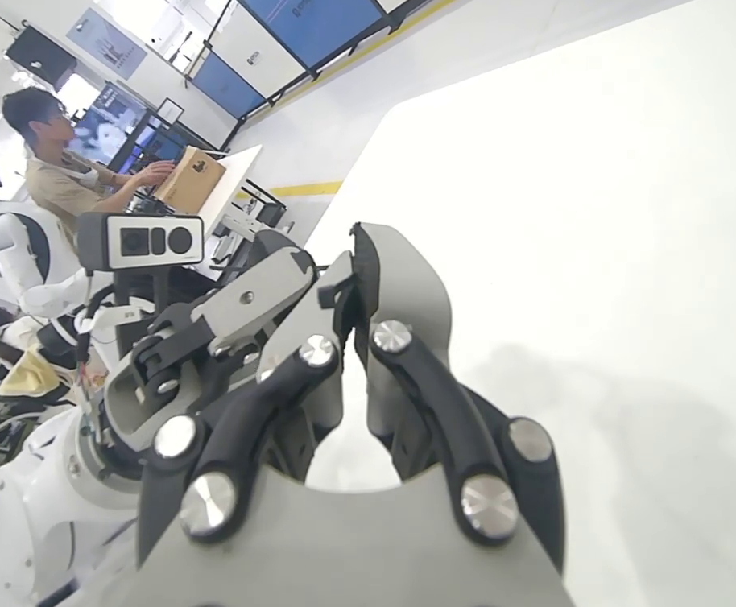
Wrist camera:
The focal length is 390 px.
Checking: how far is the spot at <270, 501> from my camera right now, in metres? 0.07 m.
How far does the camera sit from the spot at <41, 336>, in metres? 1.75 m.
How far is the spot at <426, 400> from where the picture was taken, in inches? 3 in.
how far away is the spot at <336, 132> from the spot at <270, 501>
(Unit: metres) 2.66 m.
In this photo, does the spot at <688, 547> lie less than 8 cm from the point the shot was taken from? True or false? False.
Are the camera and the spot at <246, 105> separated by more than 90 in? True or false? True.
